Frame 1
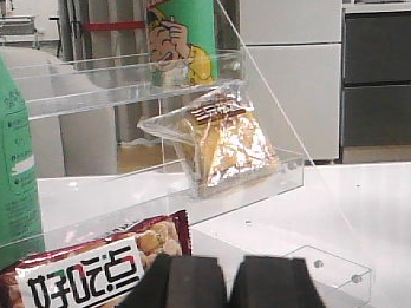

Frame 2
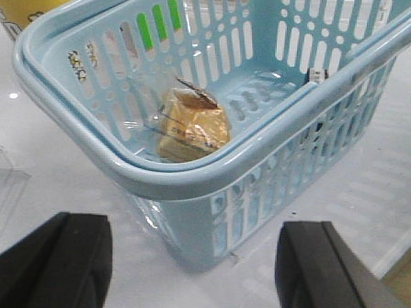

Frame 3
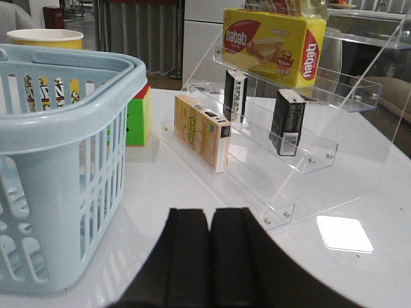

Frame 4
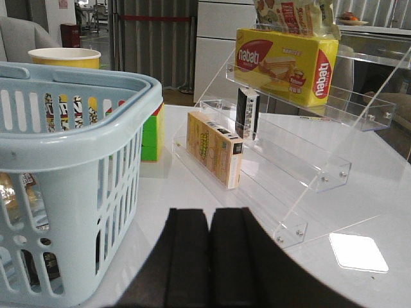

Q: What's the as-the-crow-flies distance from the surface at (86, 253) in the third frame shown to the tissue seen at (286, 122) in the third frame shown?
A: roughly 26.1 cm
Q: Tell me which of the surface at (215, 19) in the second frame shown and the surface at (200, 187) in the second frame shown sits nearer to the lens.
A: the surface at (200, 187) in the second frame shown
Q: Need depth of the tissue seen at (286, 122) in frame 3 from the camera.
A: roughly 38.3 cm
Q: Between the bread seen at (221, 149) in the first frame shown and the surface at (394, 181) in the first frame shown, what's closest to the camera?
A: the bread seen at (221, 149) in the first frame shown
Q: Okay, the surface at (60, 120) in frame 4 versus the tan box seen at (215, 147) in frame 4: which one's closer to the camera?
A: the surface at (60, 120) in frame 4
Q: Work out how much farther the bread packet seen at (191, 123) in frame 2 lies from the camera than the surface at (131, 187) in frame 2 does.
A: roughly 18.0 cm
